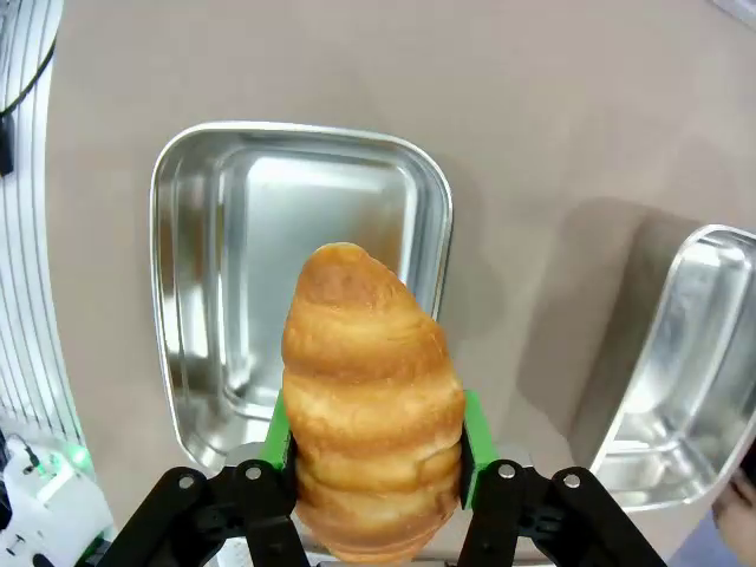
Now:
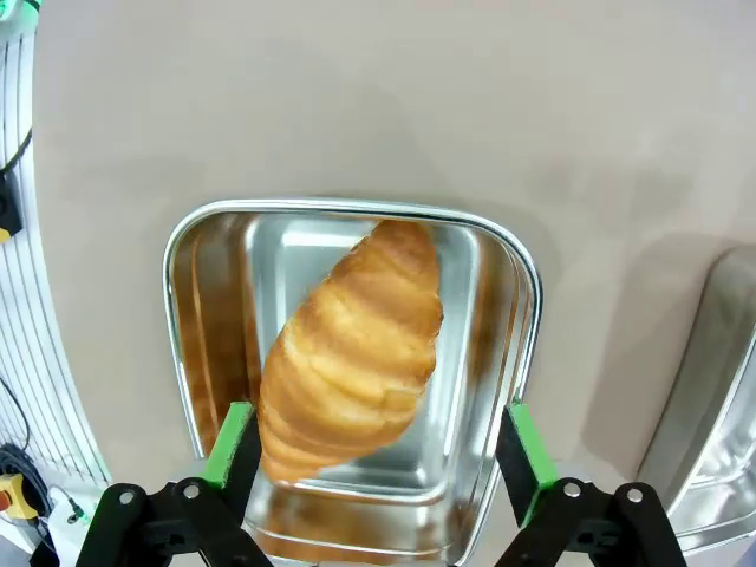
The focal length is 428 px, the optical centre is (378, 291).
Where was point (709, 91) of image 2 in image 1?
[641, 75]
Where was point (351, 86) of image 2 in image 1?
[327, 48]
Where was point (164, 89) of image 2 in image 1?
[171, 39]
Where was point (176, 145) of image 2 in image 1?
[175, 87]
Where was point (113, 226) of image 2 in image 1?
[109, 155]
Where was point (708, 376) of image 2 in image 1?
[631, 324]
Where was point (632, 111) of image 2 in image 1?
[566, 86]
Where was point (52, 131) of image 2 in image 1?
[65, 69]
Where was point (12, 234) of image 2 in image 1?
[2, 175]
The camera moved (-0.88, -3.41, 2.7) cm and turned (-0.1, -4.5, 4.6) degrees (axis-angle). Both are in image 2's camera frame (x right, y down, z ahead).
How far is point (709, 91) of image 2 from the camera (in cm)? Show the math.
Same point in image 1: (641, 75)
Lens distortion: too large to triangulate
Estimated depth ≈ 13.9 cm
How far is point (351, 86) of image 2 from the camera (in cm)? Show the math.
Same point in image 1: (327, 48)
Lens distortion: too large to triangulate
Estimated depth ≈ 16.2 cm
